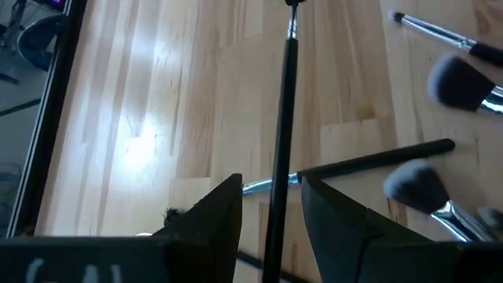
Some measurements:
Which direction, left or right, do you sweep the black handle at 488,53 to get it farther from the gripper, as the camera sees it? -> Right
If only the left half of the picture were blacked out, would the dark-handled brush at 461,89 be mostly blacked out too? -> No
